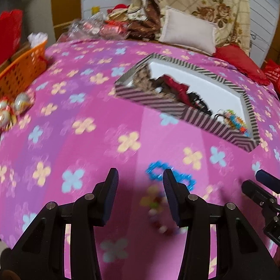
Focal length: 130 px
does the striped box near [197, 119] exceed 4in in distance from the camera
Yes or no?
yes
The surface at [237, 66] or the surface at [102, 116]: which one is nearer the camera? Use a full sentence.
Looking at the surface at [237, 66] and the surface at [102, 116], what sits nearer the lens is the surface at [102, 116].
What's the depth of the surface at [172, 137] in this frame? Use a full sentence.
The estimated depth of the surface at [172, 137] from the camera is 8.8in.
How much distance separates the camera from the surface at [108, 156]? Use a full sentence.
Measured from the camera, the surface at [108, 156] is 7.7in away.
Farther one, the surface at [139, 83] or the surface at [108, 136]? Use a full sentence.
Of the pair the surface at [139, 83] and the surface at [108, 136], the one farther out is the surface at [139, 83].
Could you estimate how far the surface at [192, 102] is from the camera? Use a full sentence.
The range from the camera to the surface at [192, 102] is 8.9in.
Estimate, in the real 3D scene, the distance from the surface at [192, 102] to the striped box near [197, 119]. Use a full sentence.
A string stretched from the surface at [192, 102] to the striped box near [197, 119] would measure 1.3in.
